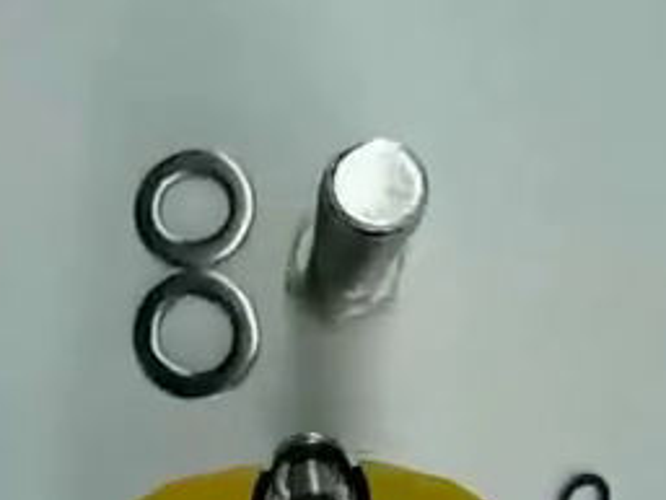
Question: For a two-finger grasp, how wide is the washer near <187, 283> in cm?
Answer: About 3.6 cm.

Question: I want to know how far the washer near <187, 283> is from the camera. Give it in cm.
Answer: I'd estimate 15.7 cm.

